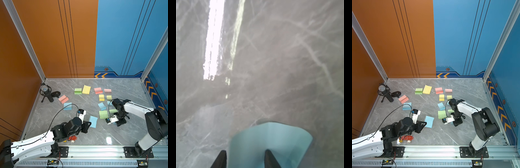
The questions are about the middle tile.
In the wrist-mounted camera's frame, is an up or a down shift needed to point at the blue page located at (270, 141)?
Up.
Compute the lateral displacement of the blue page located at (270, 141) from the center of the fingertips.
Right by 2.1 cm.
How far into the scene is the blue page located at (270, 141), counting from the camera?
9.4 cm.
